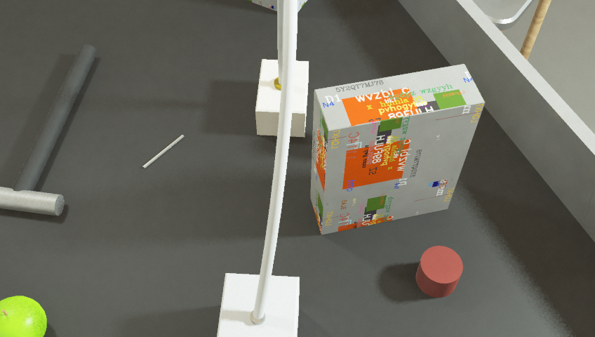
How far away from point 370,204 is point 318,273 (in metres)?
0.10

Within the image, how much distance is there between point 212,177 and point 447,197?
305 millimetres

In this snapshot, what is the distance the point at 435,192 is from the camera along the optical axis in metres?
0.80

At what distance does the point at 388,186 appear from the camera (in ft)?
2.50

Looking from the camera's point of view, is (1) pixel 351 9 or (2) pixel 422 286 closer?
(2) pixel 422 286

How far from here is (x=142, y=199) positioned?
2.786 ft

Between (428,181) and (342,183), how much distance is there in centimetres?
11.2

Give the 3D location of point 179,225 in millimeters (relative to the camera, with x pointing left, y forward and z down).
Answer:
(149, 826, 72)

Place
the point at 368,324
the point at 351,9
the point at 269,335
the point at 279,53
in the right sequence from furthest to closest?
the point at 351,9 → the point at 279,53 → the point at 368,324 → the point at 269,335

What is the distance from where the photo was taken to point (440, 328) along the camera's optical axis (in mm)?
747

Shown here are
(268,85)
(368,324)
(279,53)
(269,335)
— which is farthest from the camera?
(268,85)

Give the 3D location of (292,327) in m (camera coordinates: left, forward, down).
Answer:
(0.005, 0.662, 0.160)

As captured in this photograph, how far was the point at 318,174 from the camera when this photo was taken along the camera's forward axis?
75.4 cm

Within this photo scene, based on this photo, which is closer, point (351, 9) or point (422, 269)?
point (422, 269)

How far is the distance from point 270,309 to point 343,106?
22.1 centimetres

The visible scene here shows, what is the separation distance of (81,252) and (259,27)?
1.482 ft

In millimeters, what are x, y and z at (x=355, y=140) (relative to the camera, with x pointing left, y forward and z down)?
(-60, 675, -29)

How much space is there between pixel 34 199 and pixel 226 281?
0.960ft

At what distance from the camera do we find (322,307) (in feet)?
2.50

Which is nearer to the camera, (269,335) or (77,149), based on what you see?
(269,335)

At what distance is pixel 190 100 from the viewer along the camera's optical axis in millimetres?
949

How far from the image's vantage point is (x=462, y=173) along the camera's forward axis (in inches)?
34.44

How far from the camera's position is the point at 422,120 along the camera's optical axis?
0.68 meters
